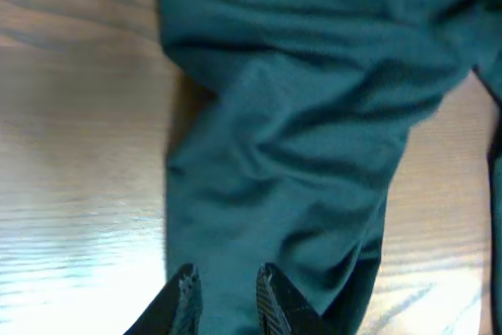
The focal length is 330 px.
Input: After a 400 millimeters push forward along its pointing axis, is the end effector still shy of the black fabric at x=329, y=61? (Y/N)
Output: N.
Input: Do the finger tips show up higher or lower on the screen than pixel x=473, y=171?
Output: Lower.
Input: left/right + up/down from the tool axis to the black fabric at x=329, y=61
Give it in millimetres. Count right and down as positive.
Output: 72, -35
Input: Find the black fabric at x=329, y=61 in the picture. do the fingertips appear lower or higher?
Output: Lower.
